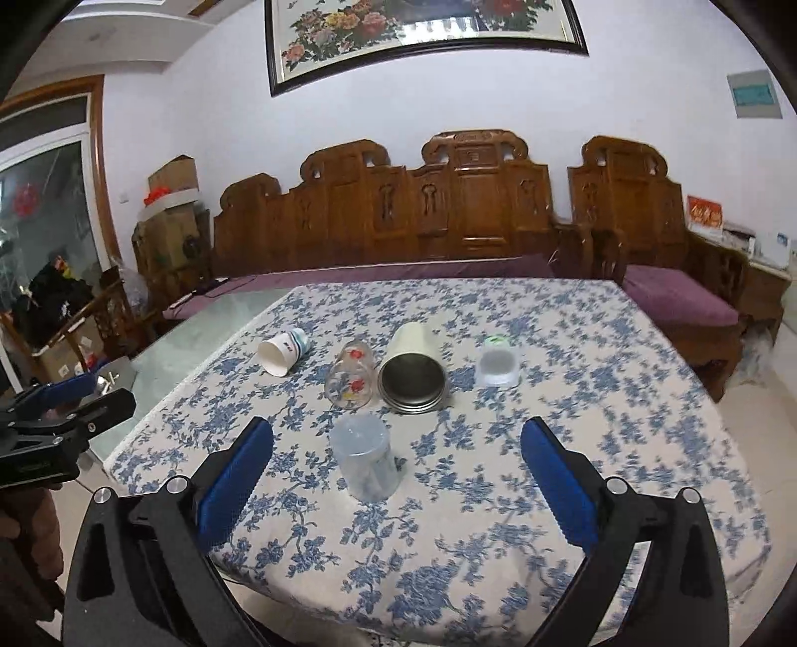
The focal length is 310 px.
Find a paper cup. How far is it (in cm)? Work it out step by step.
Pixel: (278, 353)
Edge pixels: (276, 335), (292, 366)
Apparent span = √((292 − 276)² + (366 − 335)²) = 35 px
Real span ≈ 6.0 cm
Depth = focal length × real span / apparent span = 310 × 6.0 / 35 = 53.1 cm
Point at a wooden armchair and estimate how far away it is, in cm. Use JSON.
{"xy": [621, 216], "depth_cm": 111.1}
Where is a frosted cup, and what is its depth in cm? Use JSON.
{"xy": [358, 436], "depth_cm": 26.9}
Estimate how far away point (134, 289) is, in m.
1.375
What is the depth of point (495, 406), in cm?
38.7
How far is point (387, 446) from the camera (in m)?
0.264
